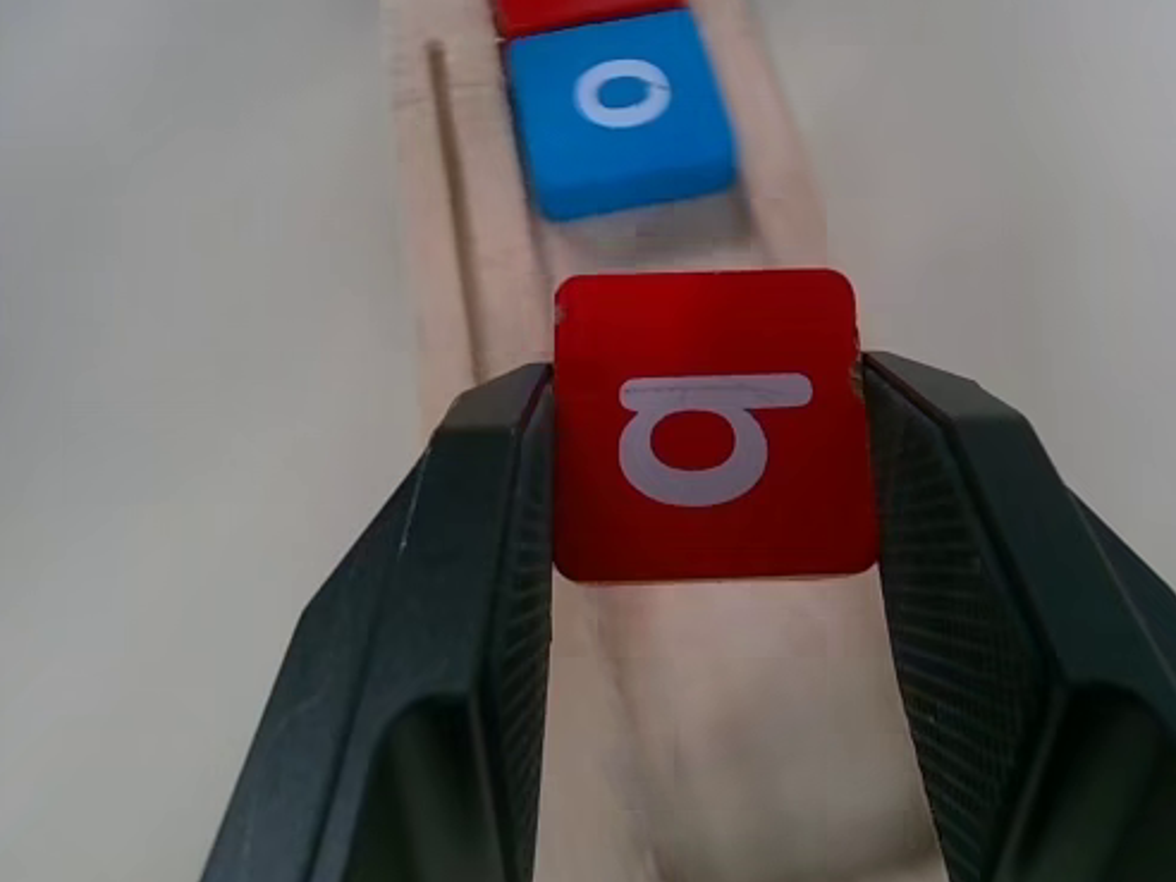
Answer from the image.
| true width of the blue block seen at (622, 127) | 3.0 centimeters |
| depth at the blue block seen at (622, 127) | 14.1 centimeters |
